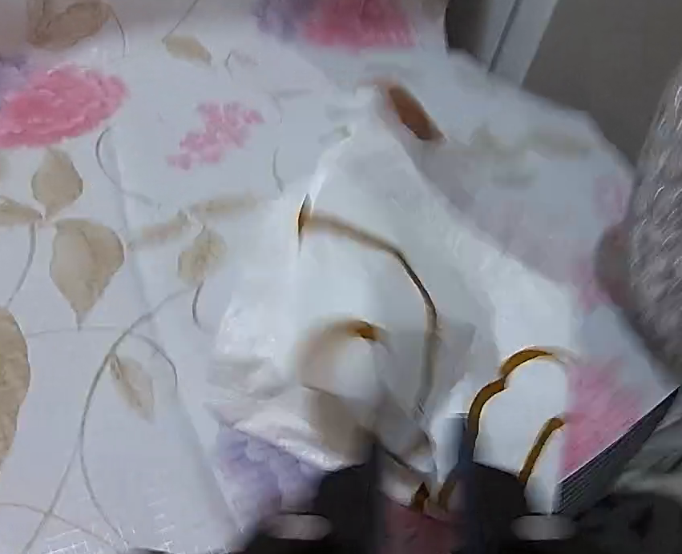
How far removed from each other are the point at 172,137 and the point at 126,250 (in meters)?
0.088

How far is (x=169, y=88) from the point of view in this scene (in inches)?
11.34

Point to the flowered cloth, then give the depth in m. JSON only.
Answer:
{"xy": [11, 278], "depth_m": 0.168}

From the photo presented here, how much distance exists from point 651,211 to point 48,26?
0.380m

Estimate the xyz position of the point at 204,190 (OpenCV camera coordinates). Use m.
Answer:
(-0.064, -0.040, 0.221)

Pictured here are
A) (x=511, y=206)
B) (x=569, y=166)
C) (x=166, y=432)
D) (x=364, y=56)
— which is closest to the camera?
(x=166, y=432)

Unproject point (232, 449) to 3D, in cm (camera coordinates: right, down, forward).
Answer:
(-3.4, 5.2, 14.2)

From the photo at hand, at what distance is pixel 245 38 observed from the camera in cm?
34.9

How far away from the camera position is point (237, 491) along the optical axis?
134 mm

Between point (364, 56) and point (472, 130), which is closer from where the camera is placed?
point (472, 130)

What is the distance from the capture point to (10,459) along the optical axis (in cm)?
12.3

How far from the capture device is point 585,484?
15.5cm

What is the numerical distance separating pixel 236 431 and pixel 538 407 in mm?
104

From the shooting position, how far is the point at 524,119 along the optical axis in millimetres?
293

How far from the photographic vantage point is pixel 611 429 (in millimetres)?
160

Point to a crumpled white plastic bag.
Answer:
(380, 310)

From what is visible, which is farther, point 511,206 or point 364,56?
point 364,56

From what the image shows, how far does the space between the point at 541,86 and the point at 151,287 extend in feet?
1.655

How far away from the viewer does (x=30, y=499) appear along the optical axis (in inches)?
4.62
